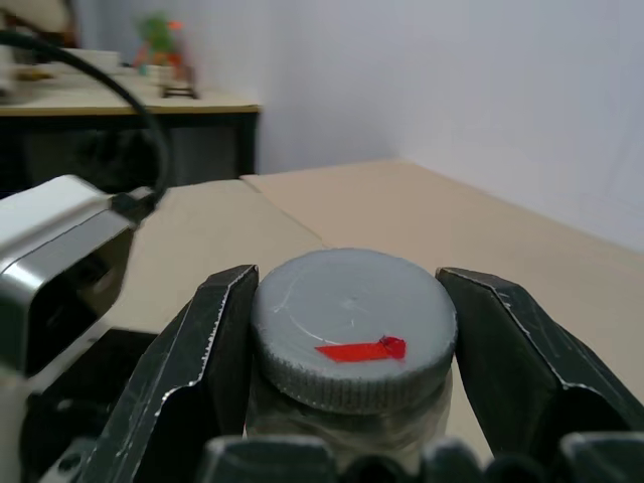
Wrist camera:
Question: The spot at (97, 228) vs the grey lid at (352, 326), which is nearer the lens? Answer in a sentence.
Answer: Weighing the spot at (97, 228) against the grey lid at (352, 326) for camera distance, the nearer is the grey lid at (352, 326).

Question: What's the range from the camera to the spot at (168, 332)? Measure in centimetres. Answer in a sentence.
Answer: The spot at (168, 332) sits 7 cm from the camera.

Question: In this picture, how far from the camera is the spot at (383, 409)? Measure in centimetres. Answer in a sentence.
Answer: The spot at (383, 409) is at a depth of 7 cm.

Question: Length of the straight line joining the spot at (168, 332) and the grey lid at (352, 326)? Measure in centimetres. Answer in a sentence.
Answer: The spot at (168, 332) and the grey lid at (352, 326) sit about 4 cm from each other.

